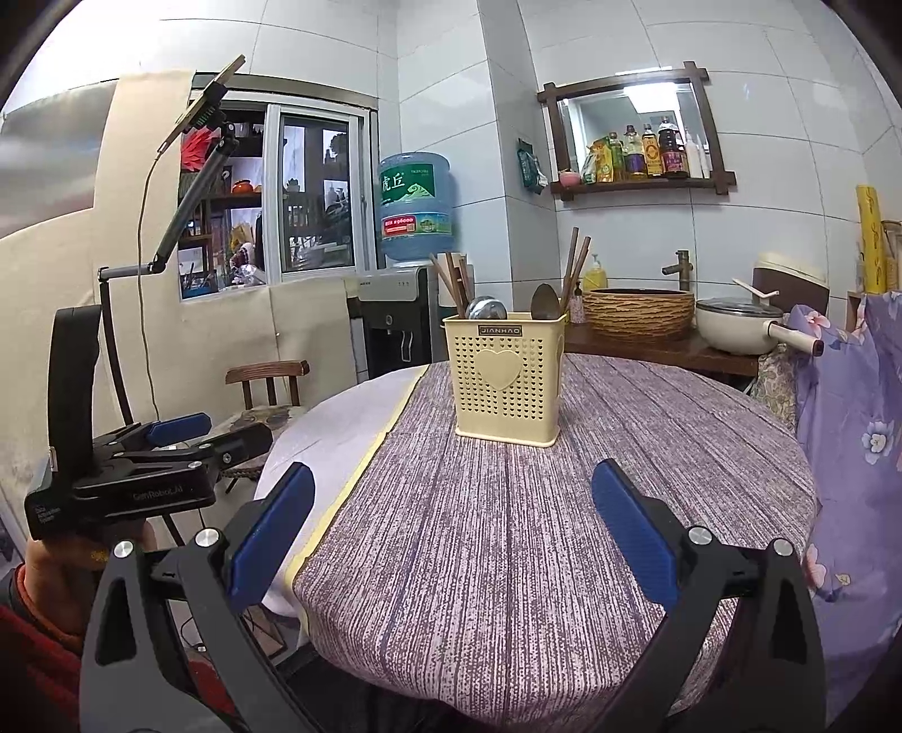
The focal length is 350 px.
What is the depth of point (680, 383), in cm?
55.3
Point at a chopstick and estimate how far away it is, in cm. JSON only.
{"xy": [584, 253], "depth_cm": 39.8}
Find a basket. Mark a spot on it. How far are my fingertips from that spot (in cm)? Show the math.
Where the fingertips would meet: pixel (454, 459), depth ~ 12.9 cm
Basket: pixel (505, 365), depth ~ 39.7 cm
Forward = object depth - fingertip depth = 39.7 - 12.9 = 26.8 cm
Right of the fingertips ~ 6.1 cm
Down from the fingertips ~ -3.6 cm
Distance = sqrt(forward**2 + right**2 + down**2) = sqrt(26.8**2 + 6.1**2 + (-3.6)**2) = 27.7 cm
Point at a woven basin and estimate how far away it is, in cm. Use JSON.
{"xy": [615, 311], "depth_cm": 89.6}
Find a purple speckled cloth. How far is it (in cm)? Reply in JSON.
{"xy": [468, 578], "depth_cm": 21.7}
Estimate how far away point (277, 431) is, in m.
0.737
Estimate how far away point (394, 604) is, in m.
0.195
